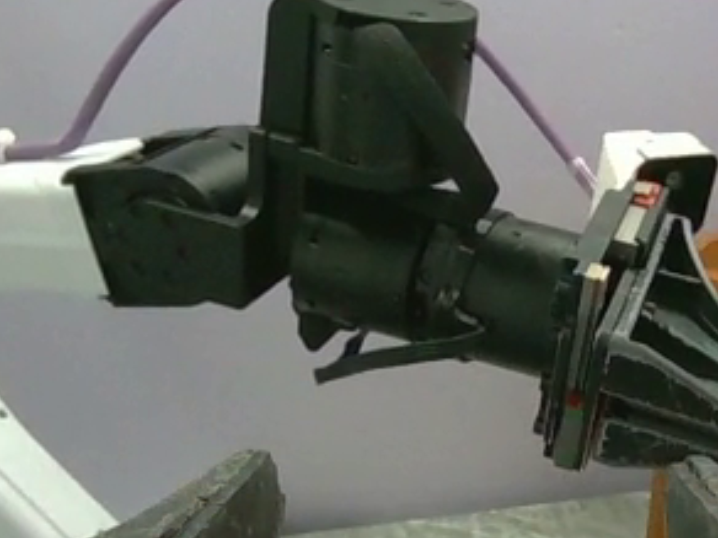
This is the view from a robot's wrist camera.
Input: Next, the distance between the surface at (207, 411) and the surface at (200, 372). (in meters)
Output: Close to 0.037 meters.
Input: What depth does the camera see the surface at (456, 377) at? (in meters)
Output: Close to 0.828 meters.
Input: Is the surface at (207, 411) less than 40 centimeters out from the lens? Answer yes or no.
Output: No.
